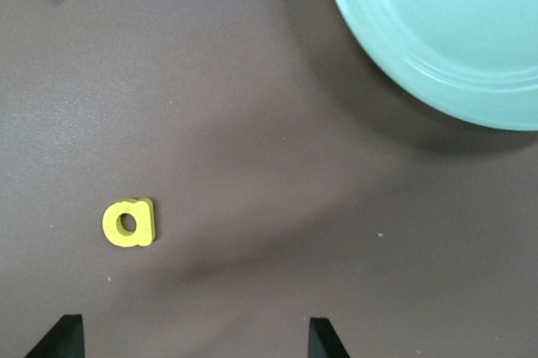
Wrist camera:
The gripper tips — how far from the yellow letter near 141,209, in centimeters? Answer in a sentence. Measured at the fingertips, my distance to the yellow letter near 141,209 is 6.6cm.
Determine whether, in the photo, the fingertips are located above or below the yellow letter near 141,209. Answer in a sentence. In the photo, the fingertips are below the yellow letter near 141,209.
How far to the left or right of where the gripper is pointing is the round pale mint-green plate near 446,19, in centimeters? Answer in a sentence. Centering the tool tip on the round pale mint-green plate near 446,19 calls for a sideways translation of 11.4cm to the right.
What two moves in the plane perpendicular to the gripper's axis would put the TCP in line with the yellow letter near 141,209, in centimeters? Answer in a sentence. Aligning the claw with the yellow letter near 141,209 in the tool frame takes 3.1cm to the left and 4.4cm up.
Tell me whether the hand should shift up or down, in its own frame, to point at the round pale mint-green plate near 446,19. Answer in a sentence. In the gripper's own frame, pointing straight at the round pale mint-green plate near 446,19 requires the gripper to move up.
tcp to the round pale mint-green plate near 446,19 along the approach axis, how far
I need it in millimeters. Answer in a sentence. In the pointing direction, the distance still to close between the jaws and the round pale mint-green plate near 446,19 is 29mm.
